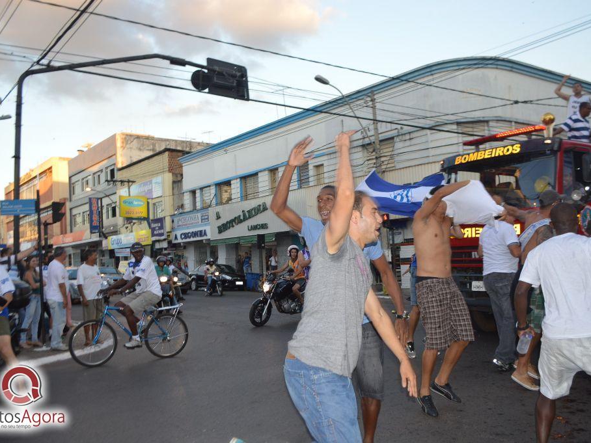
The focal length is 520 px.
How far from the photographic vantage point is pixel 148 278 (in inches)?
323

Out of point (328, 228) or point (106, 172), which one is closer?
point (328, 228)

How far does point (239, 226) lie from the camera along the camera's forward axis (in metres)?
30.1

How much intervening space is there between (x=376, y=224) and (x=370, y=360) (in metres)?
1.38

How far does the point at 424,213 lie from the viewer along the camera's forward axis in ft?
16.6

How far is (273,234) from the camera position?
90.6 feet

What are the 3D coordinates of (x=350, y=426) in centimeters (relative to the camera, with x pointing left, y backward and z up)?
(-26, -246, -97)

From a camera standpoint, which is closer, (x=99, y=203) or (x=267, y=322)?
(x=267, y=322)

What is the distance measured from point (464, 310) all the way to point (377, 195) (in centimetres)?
417

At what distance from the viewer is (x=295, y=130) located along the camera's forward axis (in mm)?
27548

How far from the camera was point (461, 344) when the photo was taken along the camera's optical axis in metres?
5.02

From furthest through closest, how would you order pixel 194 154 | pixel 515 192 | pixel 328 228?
pixel 194 154 > pixel 515 192 > pixel 328 228

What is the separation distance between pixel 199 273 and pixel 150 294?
1822 centimetres

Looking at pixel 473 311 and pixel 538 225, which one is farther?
pixel 473 311

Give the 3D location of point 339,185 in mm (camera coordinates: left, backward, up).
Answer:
(-209, -2469, 171)

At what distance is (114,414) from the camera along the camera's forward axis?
5.45 meters

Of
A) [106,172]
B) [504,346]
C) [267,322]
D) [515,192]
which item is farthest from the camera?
[106,172]

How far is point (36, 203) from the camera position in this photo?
10.5m

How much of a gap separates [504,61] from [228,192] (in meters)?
18.3

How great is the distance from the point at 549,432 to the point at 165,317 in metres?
6.16

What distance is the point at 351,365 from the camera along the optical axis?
2523 millimetres

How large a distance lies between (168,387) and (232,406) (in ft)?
4.45

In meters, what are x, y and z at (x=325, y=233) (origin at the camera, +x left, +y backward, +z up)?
(-0.15, -2.51, -0.06)
